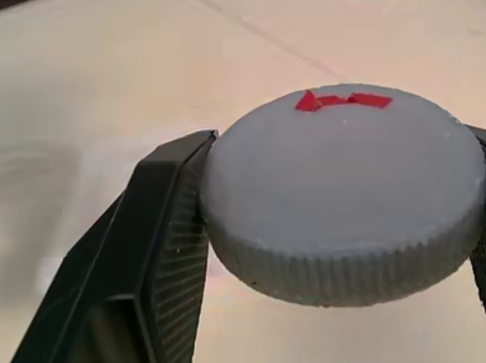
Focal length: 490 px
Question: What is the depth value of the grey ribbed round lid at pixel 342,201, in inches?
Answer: about 2.9 inches

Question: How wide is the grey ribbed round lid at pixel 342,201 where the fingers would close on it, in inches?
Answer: about 1.8 inches

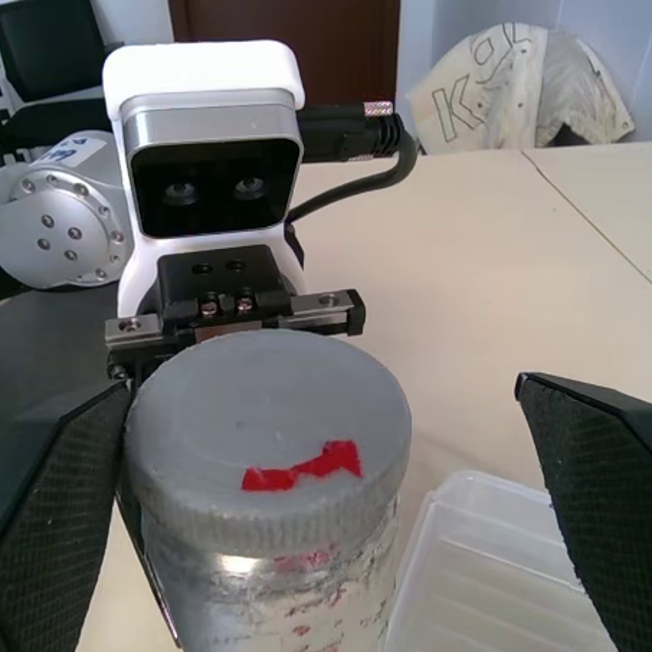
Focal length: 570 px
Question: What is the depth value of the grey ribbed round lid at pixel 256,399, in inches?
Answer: about 3.7 inches

